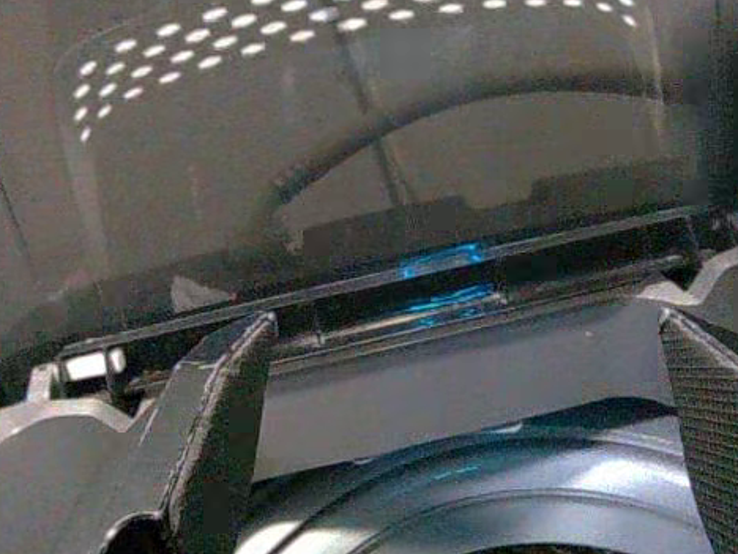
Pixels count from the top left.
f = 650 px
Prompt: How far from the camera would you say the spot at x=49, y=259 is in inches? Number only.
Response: 12

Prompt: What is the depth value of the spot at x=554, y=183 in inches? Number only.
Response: 13

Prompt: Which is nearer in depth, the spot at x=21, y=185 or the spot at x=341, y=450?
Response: spot at x=21, y=185

